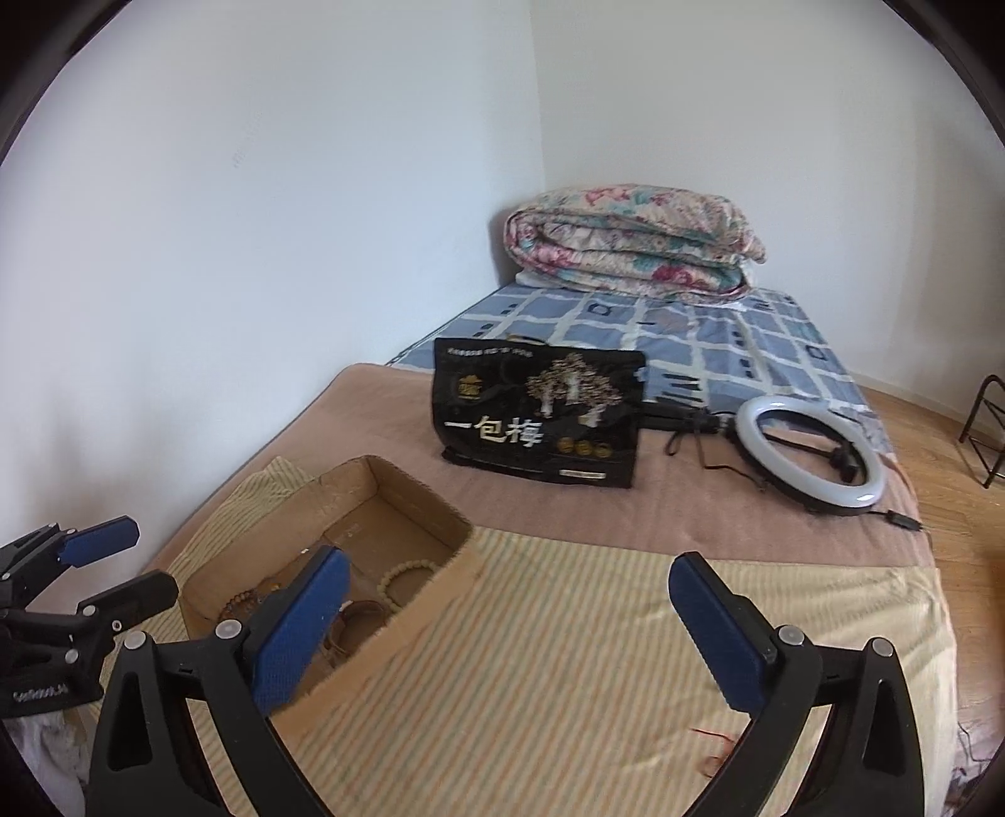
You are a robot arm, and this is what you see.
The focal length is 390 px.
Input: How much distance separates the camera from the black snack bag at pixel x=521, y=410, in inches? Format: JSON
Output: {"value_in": 16.5}
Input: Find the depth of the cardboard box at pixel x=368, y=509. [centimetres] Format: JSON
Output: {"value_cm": 40.1}
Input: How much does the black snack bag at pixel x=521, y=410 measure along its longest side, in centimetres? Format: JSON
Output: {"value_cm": 23.0}
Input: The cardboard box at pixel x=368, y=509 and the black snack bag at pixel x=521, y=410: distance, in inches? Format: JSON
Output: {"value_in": 7.9}
